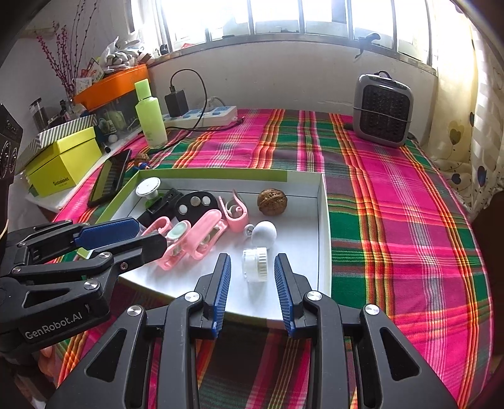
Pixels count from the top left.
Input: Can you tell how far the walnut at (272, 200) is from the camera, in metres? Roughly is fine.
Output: 0.18 m
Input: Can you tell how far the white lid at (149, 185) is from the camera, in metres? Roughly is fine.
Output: 0.21 m
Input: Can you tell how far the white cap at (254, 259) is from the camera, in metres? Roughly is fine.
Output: 0.14 m
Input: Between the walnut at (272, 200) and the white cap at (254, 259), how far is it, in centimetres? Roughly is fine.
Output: 7 cm
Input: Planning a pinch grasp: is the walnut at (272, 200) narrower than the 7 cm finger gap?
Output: yes
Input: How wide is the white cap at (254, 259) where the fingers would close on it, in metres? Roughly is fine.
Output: 0.02 m
